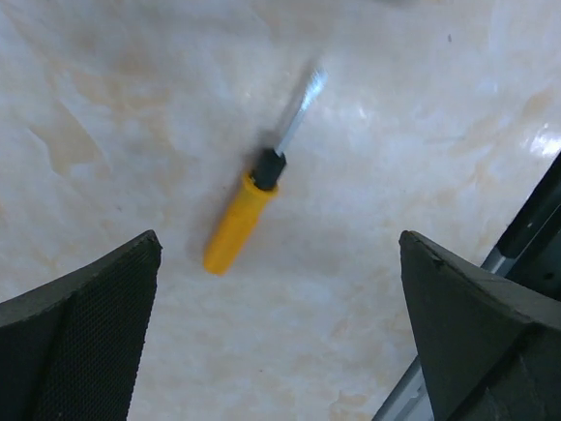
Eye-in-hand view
Q: Exercise: find the lateral displacement from the fingertips to the screwdriver seen at (257, 184).
A: Measured sideways from the fingers, the position of the screwdriver seen at (257, 184) is 1.1cm left.
Q: distance from camera to the screwdriver seen at (257, 184)?
A: The distance between the lens and the screwdriver seen at (257, 184) is 20.6cm.
